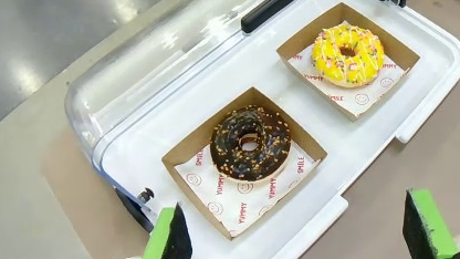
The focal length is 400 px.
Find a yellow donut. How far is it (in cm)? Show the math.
Position in the image: (347, 53)
Edge pixels: (312, 55), (383, 55)
Size in the image = 383 - 312 = 71 px
Physical size ≈ 9.3 cm
Depth = focal length * physical size / size in the image = 400 * 9.3 / 71 = 52.4 cm
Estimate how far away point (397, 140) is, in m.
0.479
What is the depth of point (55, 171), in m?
0.482
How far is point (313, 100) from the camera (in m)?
0.503
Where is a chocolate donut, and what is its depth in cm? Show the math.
Position in the image: (239, 161)
Edge pixels: (214, 131), (287, 155)
Size in the image = sqrt((287 - 214)^2 + (155 - 131)^2) = 77 px
Physical size ≈ 9.0 cm
Depth = focal length * physical size / size in the image = 400 * 9.0 / 77 = 46.8 cm
